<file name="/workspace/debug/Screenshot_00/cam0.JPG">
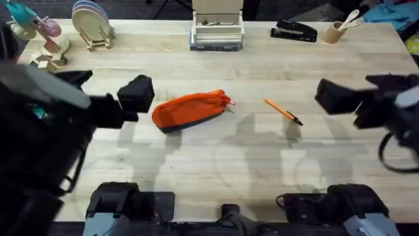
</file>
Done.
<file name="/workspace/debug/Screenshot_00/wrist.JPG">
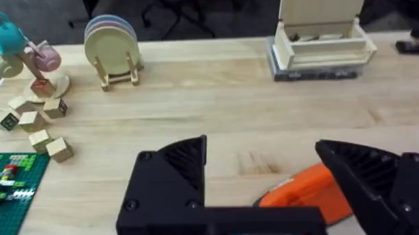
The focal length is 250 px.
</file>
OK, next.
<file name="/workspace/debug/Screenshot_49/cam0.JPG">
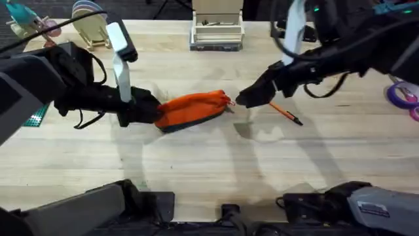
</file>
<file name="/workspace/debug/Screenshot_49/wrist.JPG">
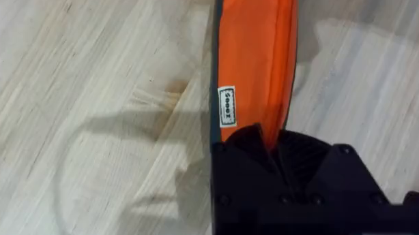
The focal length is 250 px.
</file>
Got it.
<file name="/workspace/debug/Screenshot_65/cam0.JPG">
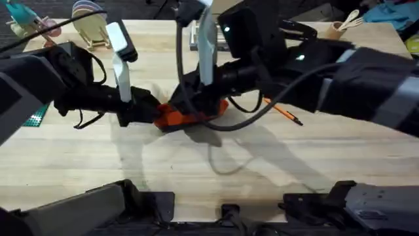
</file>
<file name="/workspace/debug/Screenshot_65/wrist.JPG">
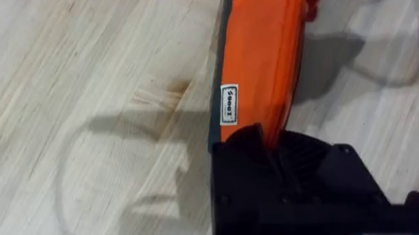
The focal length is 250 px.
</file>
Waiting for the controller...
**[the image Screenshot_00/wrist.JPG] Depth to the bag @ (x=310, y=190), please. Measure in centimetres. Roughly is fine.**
Roughly 34 centimeters

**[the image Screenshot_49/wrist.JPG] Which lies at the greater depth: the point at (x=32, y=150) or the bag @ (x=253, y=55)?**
The point at (x=32, y=150)

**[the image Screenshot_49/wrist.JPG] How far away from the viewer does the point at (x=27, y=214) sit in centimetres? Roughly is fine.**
Roughly 24 centimeters

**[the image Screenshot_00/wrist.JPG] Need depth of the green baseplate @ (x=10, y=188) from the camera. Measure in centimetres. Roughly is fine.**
Roughly 42 centimeters

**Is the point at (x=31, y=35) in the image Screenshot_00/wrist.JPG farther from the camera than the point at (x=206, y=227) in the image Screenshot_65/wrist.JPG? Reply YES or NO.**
YES

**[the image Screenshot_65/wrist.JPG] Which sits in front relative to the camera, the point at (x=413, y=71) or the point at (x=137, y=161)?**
The point at (x=137, y=161)

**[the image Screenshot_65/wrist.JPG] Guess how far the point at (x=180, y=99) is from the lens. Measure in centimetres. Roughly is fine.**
Roughly 27 centimeters

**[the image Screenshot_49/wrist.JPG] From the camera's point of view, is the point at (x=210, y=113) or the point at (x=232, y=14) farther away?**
The point at (x=210, y=113)

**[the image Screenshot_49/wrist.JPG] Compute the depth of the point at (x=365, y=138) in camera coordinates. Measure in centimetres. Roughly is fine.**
Roughly 30 centimeters

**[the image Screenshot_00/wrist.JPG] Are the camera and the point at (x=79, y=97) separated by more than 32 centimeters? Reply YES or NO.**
YES

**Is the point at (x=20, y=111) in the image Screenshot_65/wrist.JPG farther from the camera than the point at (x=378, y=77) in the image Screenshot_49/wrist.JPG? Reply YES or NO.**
NO

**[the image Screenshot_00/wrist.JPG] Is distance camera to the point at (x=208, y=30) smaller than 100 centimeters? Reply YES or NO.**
NO

